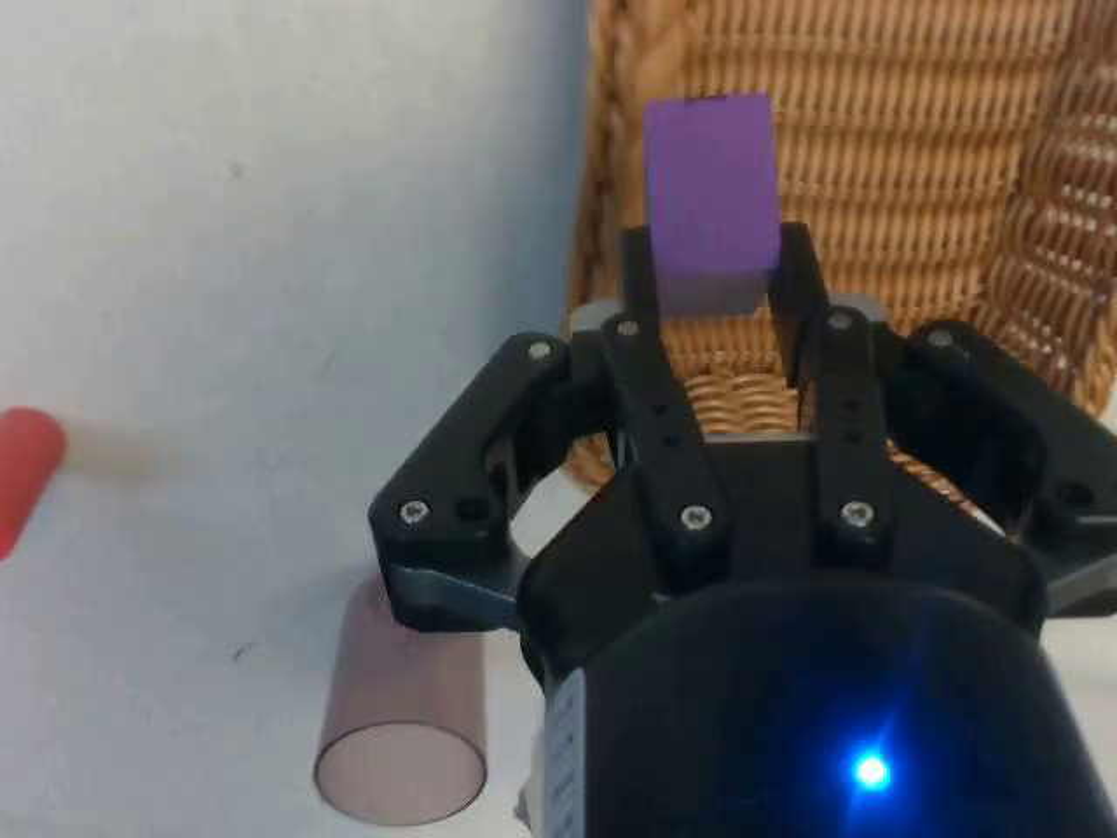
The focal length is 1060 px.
how wide is the purple block, more than 2.3 inches? (yes/no)
no

From the camera's point of view, is the purple block or the basket farther away?
basket

